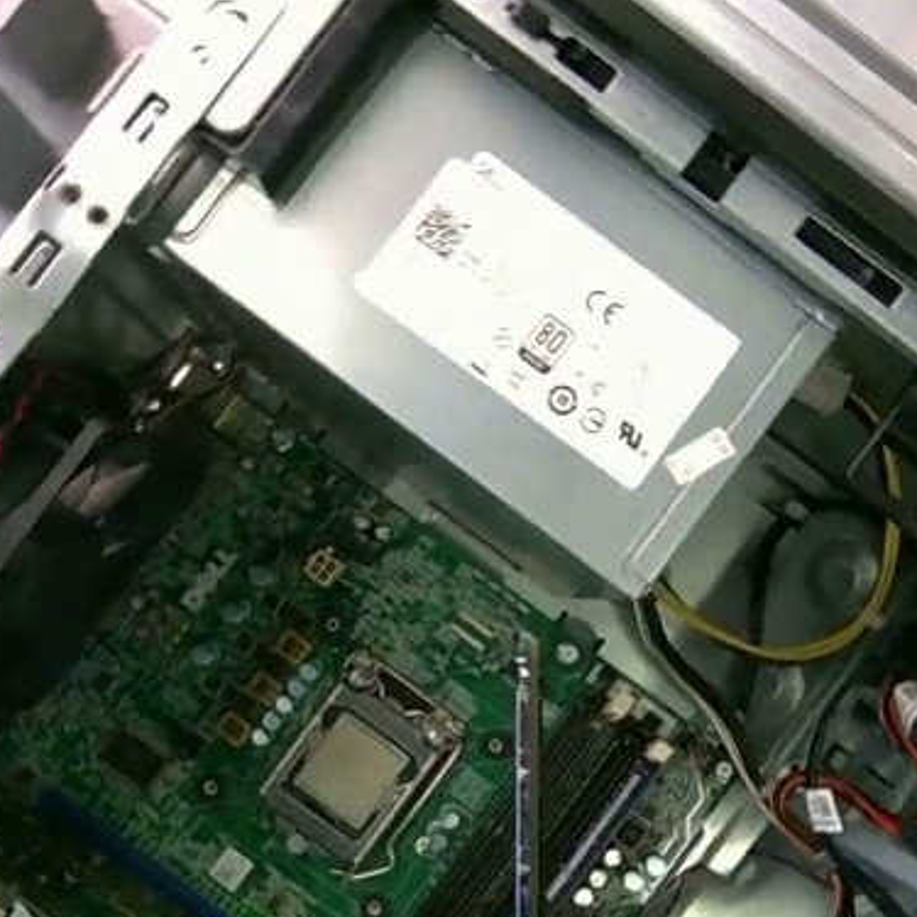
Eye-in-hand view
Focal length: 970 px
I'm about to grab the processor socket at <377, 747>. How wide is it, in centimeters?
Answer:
4.9 centimeters
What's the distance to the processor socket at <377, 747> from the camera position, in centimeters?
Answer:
35.2 centimeters
